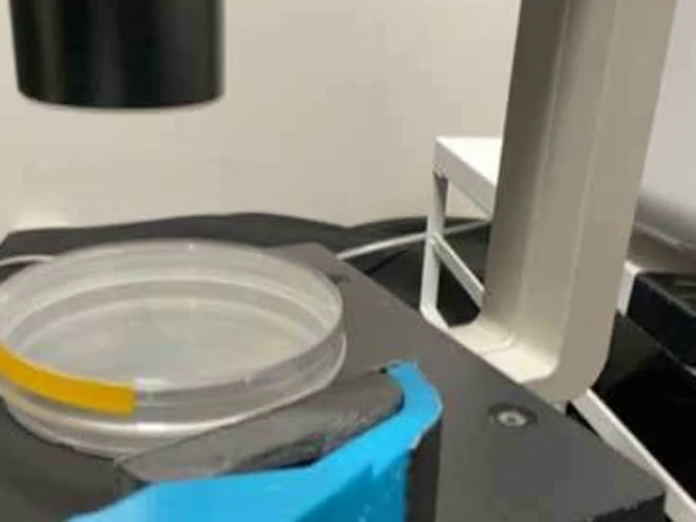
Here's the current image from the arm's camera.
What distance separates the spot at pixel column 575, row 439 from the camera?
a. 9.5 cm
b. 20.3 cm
b. 20.3 cm
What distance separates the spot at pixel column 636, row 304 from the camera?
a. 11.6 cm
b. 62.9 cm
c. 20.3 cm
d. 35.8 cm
d. 35.8 cm
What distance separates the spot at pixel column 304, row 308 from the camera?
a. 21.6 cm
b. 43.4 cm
a. 21.6 cm
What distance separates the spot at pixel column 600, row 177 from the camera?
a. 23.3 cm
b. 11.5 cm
a. 23.3 cm
